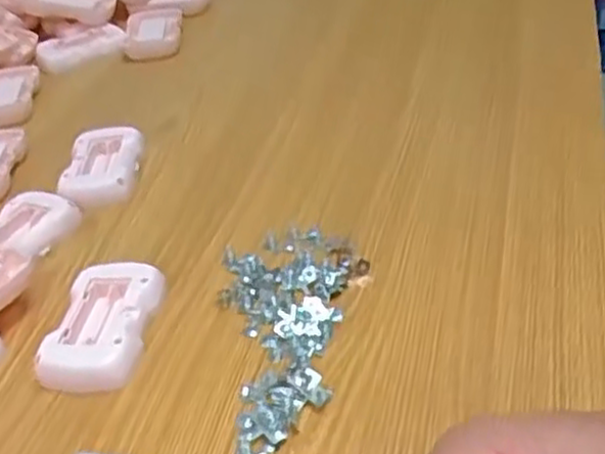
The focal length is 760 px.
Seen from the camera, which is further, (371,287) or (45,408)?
(371,287)

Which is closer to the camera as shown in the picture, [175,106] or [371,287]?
[371,287]

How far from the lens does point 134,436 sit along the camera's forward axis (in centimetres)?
37.8

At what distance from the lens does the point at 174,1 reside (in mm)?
829

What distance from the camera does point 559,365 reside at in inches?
15.02

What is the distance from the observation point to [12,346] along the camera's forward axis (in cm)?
43.6

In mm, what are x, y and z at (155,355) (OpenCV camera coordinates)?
(-80, 70, 420)

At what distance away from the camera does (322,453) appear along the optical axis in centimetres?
35.5

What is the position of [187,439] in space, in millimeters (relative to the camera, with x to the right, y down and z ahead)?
(-56, 103, 373)

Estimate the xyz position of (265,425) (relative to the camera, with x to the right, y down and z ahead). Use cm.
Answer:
(-1.8, 9.5, 36.6)

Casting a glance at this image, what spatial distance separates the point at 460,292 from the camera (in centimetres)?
42.5

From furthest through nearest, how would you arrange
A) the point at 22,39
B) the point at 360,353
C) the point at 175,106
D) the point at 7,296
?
the point at 22,39 > the point at 175,106 > the point at 7,296 > the point at 360,353

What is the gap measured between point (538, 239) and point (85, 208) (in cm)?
31.0

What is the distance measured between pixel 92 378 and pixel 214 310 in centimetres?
8.0

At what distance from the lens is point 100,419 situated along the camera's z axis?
0.387 meters

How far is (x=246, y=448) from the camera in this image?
362 mm

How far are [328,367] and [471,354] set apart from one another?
74mm

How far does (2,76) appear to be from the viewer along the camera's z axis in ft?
2.358

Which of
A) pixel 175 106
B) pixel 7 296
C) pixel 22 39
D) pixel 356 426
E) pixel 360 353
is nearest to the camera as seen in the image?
pixel 356 426

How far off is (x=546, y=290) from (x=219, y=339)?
0.185 meters

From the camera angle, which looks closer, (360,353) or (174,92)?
(360,353)

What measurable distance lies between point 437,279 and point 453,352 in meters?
0.058

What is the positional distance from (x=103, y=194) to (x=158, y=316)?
0.140 metres
